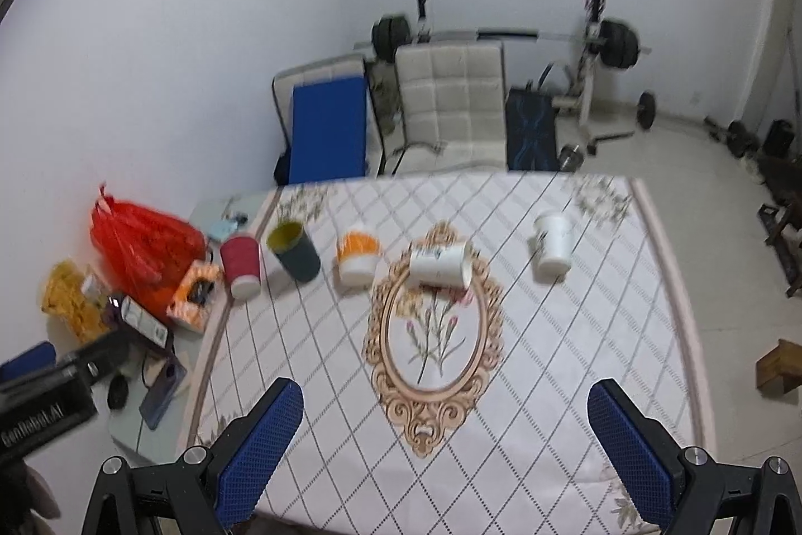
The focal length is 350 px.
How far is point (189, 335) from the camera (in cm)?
57.4
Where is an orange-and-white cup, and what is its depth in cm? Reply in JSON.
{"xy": [357, 257], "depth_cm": 55.5}
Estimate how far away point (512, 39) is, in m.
1.83
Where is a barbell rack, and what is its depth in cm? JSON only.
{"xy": [591, 42], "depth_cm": 153.2}
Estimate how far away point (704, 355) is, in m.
1.13
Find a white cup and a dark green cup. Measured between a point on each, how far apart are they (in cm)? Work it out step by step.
White cup: pixel (439, 266), depth ≈ 53.7 cm
Dark green cup: pixel (294, 251), depth ≈ 54.4 cm
Difference in the image plane ≈ 24.8 cm
Depth difference = 54.4 − 53.7 = 0.7 cm
Straight-line distance = √(difference in the image plane² + depth difference²) = √(24.8² + 0.7²) = 24.8 cm
